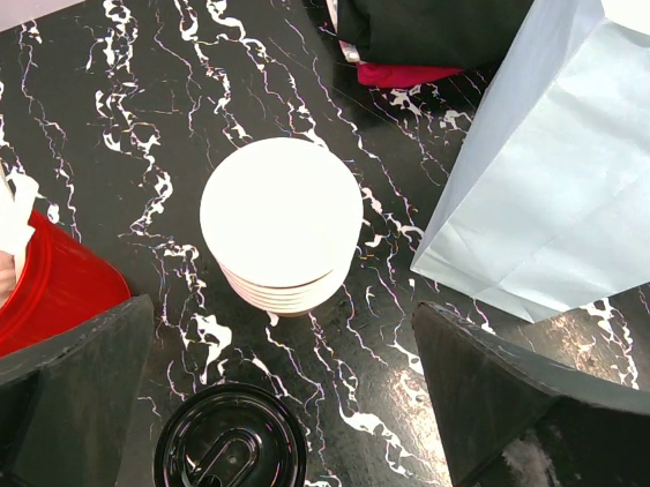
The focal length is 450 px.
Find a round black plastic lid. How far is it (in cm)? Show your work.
Location: (229, 461)
Endpoints: (155, 455), (305, 455)
Apparent size = 305 − 155 = 150 px
Real size ≈ 9.1 cm
Distance from the camera = focal length × real size ÷ apparent size = 450 × 9.1 ÷ 150 = 27.3 cm
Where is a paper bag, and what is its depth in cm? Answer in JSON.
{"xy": [542, 230], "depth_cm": 25.0}
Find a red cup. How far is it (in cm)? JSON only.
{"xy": [67, 285], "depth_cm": 28.1}
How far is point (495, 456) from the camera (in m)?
0.093
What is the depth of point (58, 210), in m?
0.421
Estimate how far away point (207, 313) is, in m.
0.385
